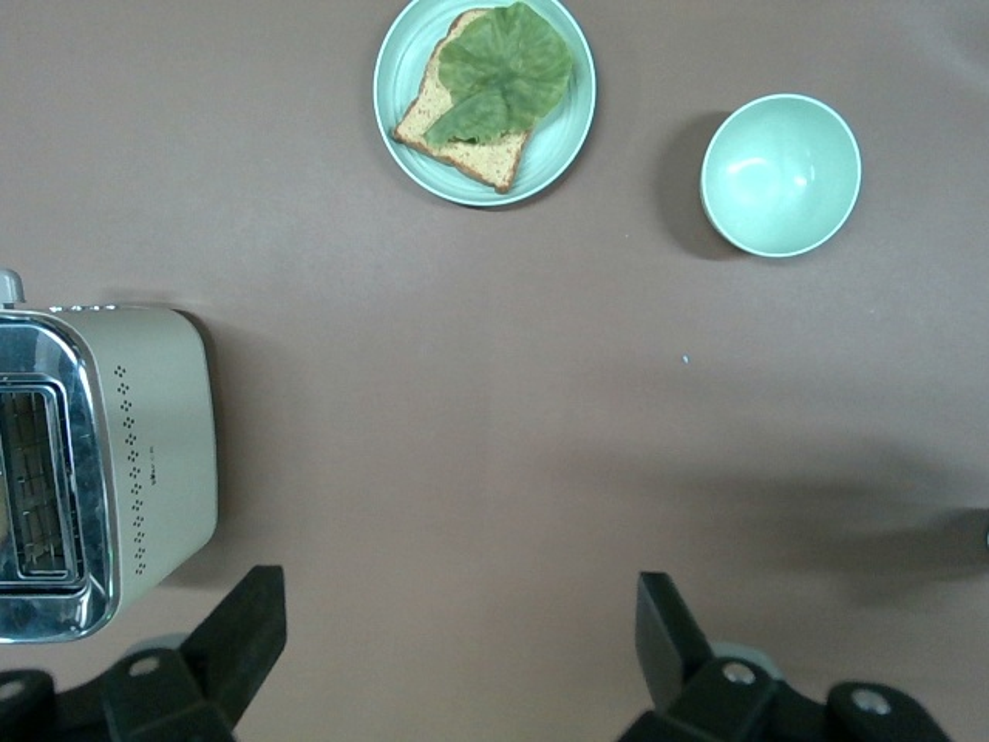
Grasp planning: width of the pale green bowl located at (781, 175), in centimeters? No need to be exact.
Somewhere near 13 centimeters.
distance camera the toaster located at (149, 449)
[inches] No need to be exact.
Maybe 19 inches.
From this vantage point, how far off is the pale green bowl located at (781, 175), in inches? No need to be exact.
I'd estimate 21 inches.
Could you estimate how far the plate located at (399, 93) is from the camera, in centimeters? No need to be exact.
Looks like 54 centimeters.
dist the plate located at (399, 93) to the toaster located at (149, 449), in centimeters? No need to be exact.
Just about 38 centimeters.
